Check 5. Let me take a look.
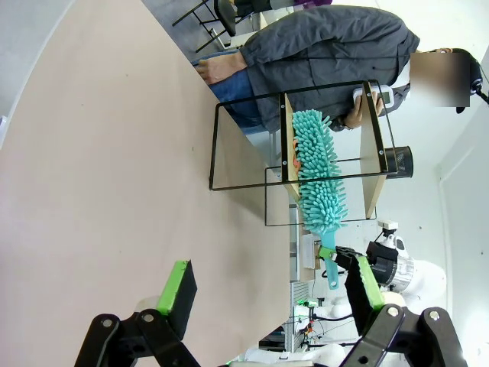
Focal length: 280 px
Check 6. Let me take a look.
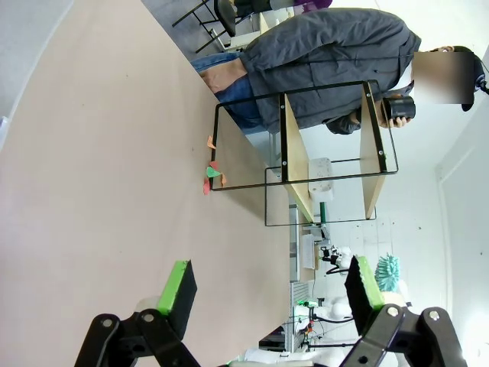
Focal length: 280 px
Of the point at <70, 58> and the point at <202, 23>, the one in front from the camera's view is the point at <70, 58>.
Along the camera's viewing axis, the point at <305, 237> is 7.4 feet out.
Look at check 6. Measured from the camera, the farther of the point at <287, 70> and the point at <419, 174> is the point at <419, 174>.
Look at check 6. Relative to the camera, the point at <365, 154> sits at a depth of 1.9 feet.
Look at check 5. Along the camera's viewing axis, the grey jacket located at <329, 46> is 2.4 feet out.
